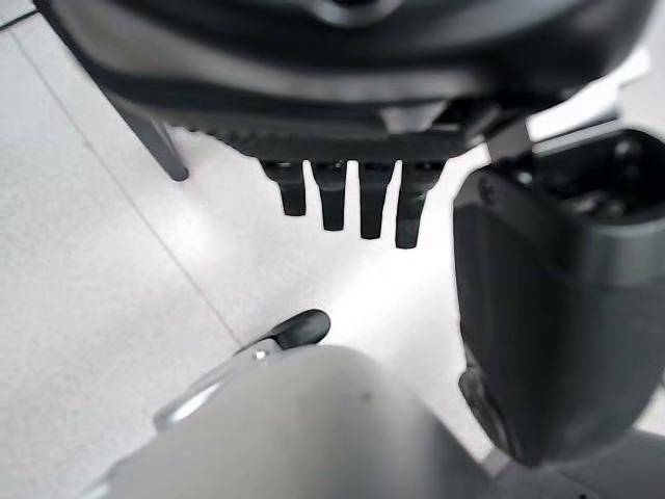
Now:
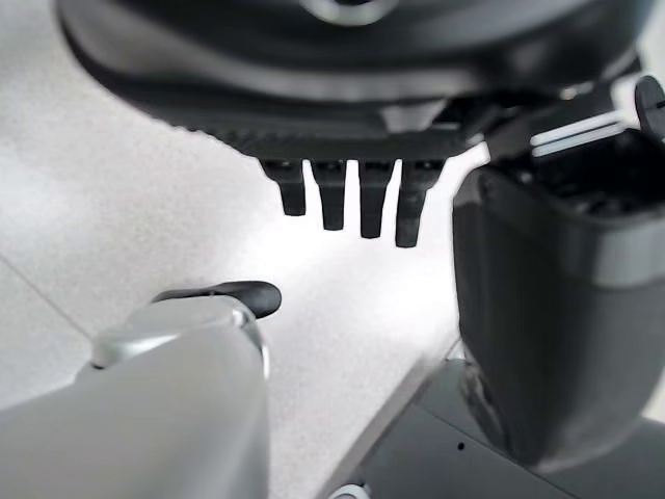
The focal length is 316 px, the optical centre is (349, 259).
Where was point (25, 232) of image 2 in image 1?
[200, 269]
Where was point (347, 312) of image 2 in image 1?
[442, 348]
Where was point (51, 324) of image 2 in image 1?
[210, 339]
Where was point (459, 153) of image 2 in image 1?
on the gripper
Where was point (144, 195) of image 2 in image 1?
[279, 242]
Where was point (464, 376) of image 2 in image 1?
on the gripper
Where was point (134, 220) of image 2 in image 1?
[271, 261]
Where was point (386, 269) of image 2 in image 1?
hidden
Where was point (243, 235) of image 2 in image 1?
[350, 273]
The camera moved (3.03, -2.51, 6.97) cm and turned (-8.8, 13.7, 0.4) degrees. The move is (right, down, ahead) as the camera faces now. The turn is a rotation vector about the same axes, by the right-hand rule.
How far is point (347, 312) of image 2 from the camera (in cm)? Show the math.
In image 1: (442, 348)
Lens distortion: small
Without the rotation = (442, 348) rotated by (8.8, -13.7, -0.4) degrees = (363, 294)
Parallax in y = 294 − 312 = -18 px
Pixels from centre = 294 − 259 = 35 px
Depth = (focal length × move down − pixels from centre × move ahead) / parallax = (316 × (-2.51) − 35 × 6.97) / (-18) = (-793.16 − 243.95) / (-18) = -1037.11 / (-18) = 57.6 cm
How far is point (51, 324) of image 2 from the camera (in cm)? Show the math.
In image 1: (210, 339)
Lens distortion: small
Without the rotation = (210, 339) rotated by (8.8, -13.7, -0.4) degrees = (114, 298)
Parallax in x = 114 − 51 = 63 px
Pixels from centre = 114 − 349 = -235 px
Depth = (focal length × move right − pixels from centre × move ahead) / parallax = (316 × 3.03 − (-235) × 6.97) / 63 = (957.48 − (-1637.95)) / 63 = 2595.43 / 63 = 41.2 cm
